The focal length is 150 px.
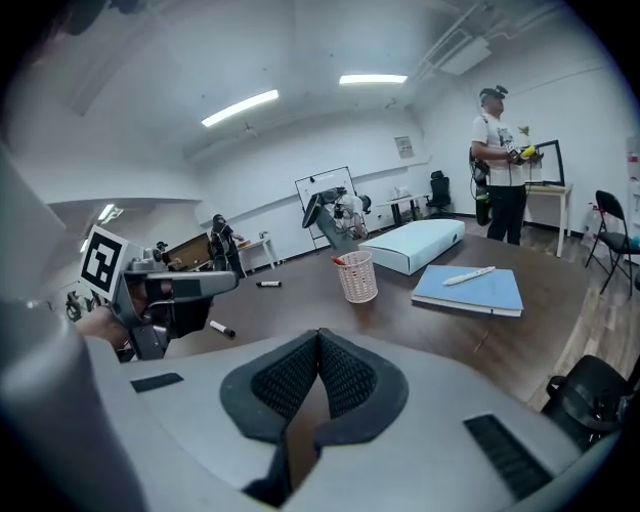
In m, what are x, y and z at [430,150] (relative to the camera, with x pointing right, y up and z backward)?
(2.808, 2.682, -2.944)

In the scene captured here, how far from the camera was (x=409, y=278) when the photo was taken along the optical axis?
1.205 feet

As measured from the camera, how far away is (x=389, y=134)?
296.5 cm

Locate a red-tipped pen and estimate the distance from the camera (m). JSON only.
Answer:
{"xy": [340, 261], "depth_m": 0.341}

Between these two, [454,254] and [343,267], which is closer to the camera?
[343,267]

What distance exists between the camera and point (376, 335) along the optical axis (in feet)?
0.802

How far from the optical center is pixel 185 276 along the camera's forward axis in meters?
0.138

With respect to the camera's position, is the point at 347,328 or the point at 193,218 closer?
the point at 347,328

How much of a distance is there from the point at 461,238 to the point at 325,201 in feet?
4.645

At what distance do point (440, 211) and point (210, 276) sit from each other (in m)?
4.672

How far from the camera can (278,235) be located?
355.0 cm

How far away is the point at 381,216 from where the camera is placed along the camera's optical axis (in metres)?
3.497

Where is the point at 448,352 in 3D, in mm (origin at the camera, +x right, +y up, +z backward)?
(180, -138, -160)

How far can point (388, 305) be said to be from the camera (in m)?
0.304

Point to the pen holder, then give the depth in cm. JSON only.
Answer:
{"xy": [355, 276], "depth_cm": 32.5}

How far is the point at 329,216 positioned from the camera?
1706mm

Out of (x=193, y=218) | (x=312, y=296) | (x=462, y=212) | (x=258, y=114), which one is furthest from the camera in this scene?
(x=193, y=218)

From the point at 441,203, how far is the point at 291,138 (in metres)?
3.845

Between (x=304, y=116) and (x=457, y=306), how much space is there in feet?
13.527
